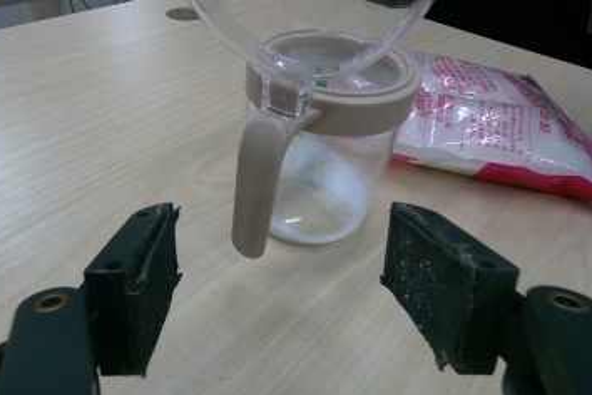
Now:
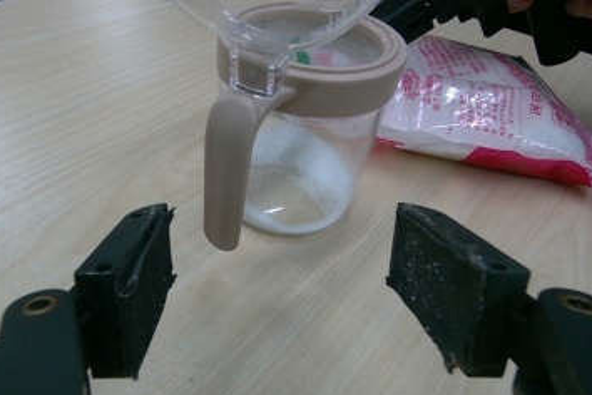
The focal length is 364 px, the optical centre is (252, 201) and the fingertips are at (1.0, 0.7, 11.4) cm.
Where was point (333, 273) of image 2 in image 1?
[351, 281]
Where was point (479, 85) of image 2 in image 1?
[489, 104]
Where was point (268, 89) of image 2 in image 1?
[296, 111]
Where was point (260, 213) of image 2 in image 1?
[281, 223]
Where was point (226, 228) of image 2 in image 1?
[254, 237]
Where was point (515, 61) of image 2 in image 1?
[525, 80]
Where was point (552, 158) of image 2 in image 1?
[561, 173]
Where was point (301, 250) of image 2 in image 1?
[321, 259]
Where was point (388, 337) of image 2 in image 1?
[405, 342]
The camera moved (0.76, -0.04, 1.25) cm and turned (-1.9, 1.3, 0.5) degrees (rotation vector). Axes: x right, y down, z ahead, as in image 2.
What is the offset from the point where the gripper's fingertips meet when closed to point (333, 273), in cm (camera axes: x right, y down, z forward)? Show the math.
In image 1: (351, 281)
Lens distortion: small
Without the rotation = (351, 281) rotated by (1.9, -1.3, -0.5) degrees = (342, 267)
Disparity in x = 342 - 333 = 9 px, too small to triangulate
Depth ≈ 18.1 cm
Right of the camera = (x - centre x) × depth / focal length = (333 - 252) × 18.1 / 364 = 4.0 cm
Down from the camera = (y - centre y) × depth / focal length = (273 - 201) × 18.1 / 364 = 3.6 cm
Offset = (right, down, depth) - fingertips = (4.0, 3.6, 18.1) - (1.0, 0.7, 11.4) = (3.0, 2.9, 6.7) cm
Would closing now pinch that exact spot? no
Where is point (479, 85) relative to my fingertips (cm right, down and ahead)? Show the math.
In image 1: (489, 104)
Lens distortion: small
Without the rotation = (489, 104) rotated by (1.9, -1.3, -0.5) degrees = (479, 90)
Disparity in y = 90 - 85 = 5 px, too small to triangulate
Depth ≈ 22.3 cm
Right of the camera ≈ 14.1 cm
Down from the camera ≈ -7.2 cm
Offset = (right, down, depth) - fingertips = (14.1, -7.2, 22.3) - (1.0, 0.7, 11.4) = (13.1, -7.9, 10.9) cm
Would closing now pinch that exact spot? no
